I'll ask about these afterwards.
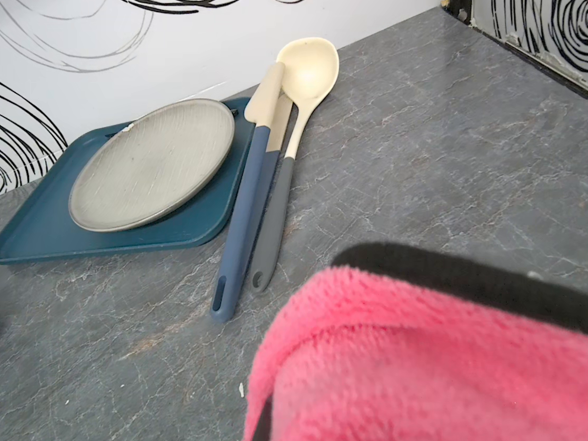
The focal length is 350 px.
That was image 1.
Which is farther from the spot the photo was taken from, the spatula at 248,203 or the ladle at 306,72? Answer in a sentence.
It's the ladle.
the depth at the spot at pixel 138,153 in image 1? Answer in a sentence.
The depth is 0.450 m.
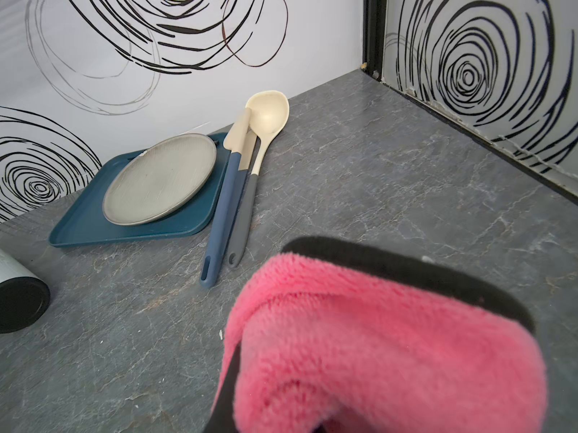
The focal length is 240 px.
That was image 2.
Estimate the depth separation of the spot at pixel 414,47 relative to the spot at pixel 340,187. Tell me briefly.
0.121 m more distance.
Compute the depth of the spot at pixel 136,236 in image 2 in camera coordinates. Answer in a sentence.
I'd say 0.326 m.
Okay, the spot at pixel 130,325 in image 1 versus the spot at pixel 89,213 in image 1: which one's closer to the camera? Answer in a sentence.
The spot at pixel 130,325 in image 1 is nearer.
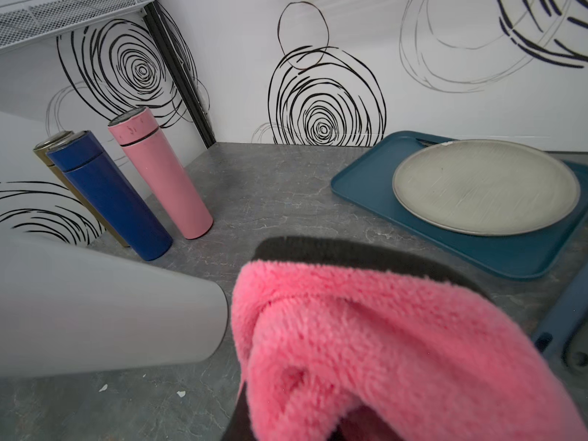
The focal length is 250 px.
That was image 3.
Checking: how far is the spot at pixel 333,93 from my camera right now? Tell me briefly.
Roughly 0.558 m.
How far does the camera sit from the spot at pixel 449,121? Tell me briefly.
0.473 m, roughly.
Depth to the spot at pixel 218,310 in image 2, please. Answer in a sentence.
The camera is 0.243 m from the spot at pixel 218,310 in image 2.
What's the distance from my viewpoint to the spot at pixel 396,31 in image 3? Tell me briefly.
0.435 m or so.
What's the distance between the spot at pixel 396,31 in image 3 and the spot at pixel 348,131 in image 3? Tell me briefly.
Estimated: 0.196 m.
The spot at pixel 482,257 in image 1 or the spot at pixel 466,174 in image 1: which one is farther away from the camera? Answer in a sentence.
The spot at pixel 466,174 in image 1 is further away.
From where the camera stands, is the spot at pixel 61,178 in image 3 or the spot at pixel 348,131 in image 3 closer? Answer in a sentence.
The spot at pixel 61,178 in image 3 is closer to the camera.
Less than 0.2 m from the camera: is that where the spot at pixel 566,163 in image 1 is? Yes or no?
No.
